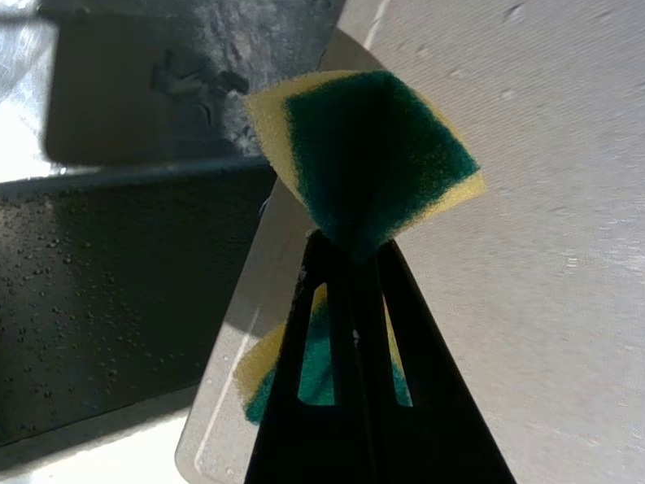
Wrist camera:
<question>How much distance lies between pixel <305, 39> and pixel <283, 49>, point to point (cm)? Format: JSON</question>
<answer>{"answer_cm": 2.3}</answer>
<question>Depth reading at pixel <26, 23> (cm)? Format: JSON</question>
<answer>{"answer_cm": 32.1}</answer>
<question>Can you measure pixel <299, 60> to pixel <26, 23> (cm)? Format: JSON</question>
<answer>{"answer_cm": 20.2}</answer>
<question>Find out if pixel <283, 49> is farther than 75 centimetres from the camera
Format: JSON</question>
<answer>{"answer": false}</answer>
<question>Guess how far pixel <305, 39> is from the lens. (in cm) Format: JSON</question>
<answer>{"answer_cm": 43.7}</answer>
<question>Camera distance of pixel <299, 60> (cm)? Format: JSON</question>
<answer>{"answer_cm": 44.2}</answer>
